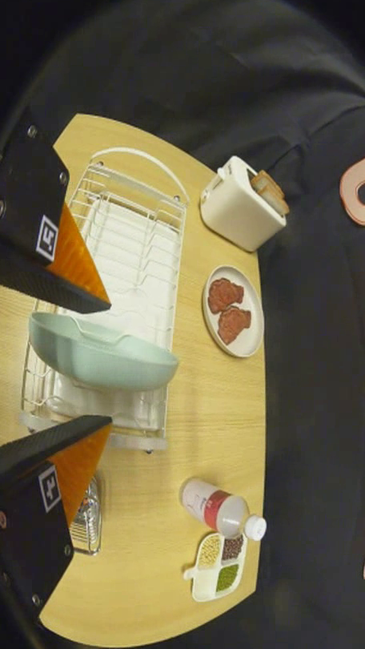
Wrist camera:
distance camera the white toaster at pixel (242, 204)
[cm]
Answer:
approximately 46.8 centimeters
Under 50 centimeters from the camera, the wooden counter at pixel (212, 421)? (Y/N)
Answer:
Y
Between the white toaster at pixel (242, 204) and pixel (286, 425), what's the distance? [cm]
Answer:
approximately 48.9 centimeters
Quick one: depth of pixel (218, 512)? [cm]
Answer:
approximately 24.3 centimeters
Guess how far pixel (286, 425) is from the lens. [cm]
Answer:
approximately 47.7 centimeters
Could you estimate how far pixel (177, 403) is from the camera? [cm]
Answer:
approximately 39.0 centimeters
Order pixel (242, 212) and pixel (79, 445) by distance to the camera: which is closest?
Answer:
pixel (79, 445)
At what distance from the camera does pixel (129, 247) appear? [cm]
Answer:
approximately 41.0 centimeters
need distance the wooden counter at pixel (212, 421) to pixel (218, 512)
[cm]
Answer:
approximately 18.9 centimeters
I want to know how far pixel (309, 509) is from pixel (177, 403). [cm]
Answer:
approximately 39.2 centimeters
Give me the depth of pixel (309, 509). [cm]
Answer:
approximately 35.7 centimeters
